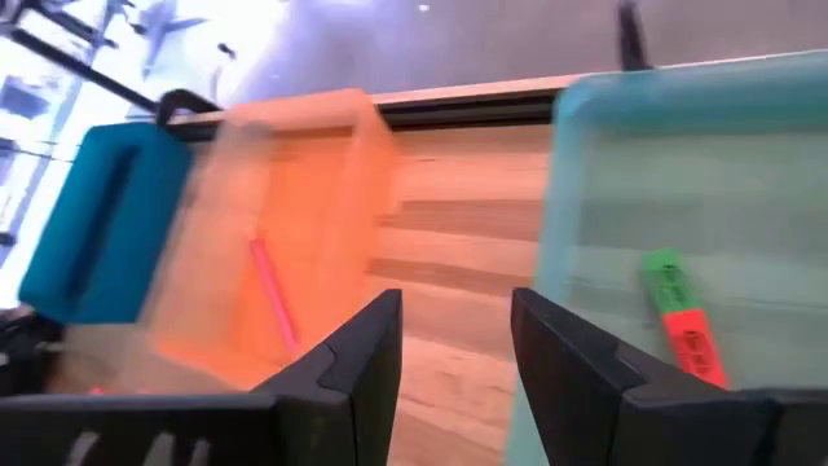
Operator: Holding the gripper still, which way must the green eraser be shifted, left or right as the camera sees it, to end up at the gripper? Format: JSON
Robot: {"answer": "left"}
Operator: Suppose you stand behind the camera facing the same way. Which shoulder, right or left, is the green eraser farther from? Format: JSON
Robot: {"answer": "left"}
